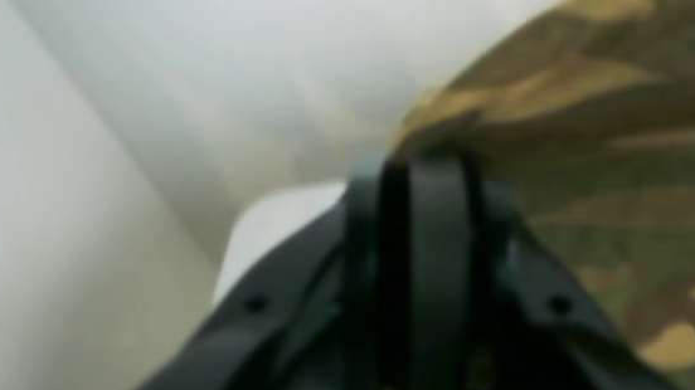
Find the depth of the surface at 247,328. Measure in m.

0.082 m.

Which one is deeper in the image, the surface at 249,25 or the surface at 622,385?

The surface at 249,25.

So how far away from us is the surface at 47,131 in this picture (m)?

0.698 m.

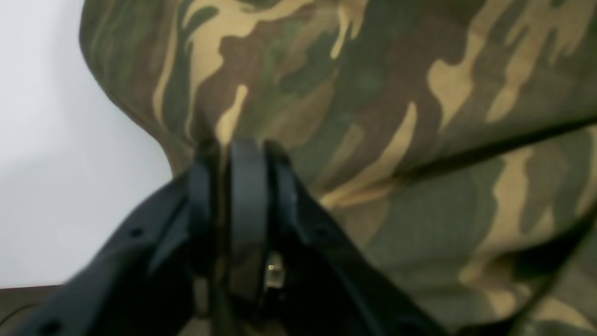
Find the depth of the surface at 247,33. Measure in m.

0.156 m.

Which one is deeper in the image, the surface at 71,179 or the surface at 353,56?

The surface at 71,179.

So how far away from us is the surface at 14,83 in this picture (m)?

0.205 m.

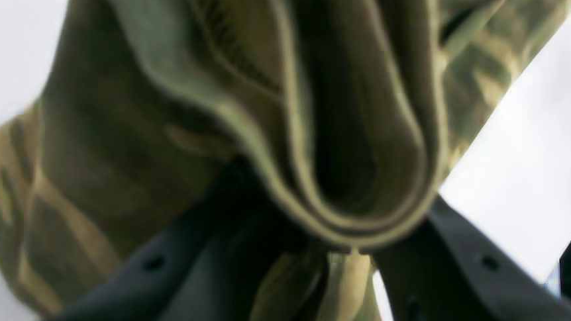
Find the depth of the surface at 517,175. Measure in m.

0.249 m.

Which one is deeper in the image, the surface at 27,89 or the surface at 517,167?

The surface at 517,167.

So how far away from us is the surface at 559,159 in this picture (m)?

0.259 m.

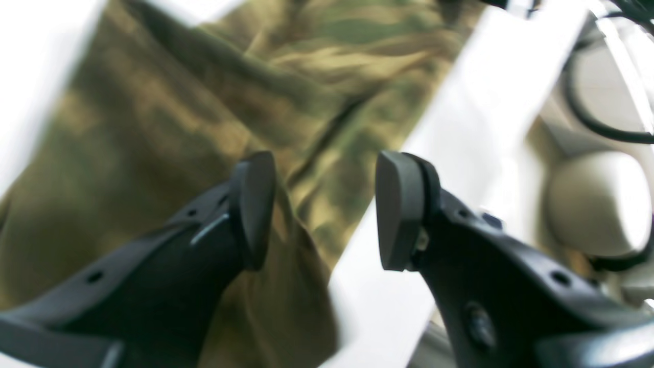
Find the depth of the surface at 54,82. Measure in m.

0.137 m.

Which one is deeper in the image, the surface at 42,108 or the surface at 370,294?

The surface at 370,294.

So how far away from us is the surface at 70,49 in this picture (m)?

0.141 m.

